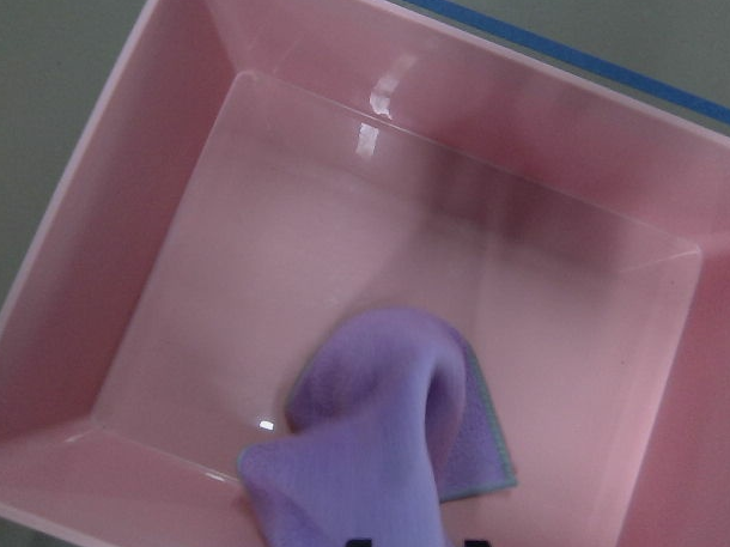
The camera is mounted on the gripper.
**How do the surface at (188,61) and the surface at (724,4) compare, which is closer to the camera?**
The surface at (188,61).

**How do the surface at (689,59) and the surface at (724,354) compare, which is closer to the camera?**
The surface at (724,354).

**Checking: how far is the surface at (451,395) from my camera right now (mm)? No need to be exact.**
285 millimeters.

**Say the depth of the surface at (150,463). Use mm. No need to be exact.**
292 millimeters.

**What's the range from the camera to the surface at (485,150) (mm)? No need to be exact.**
314 millimeters.

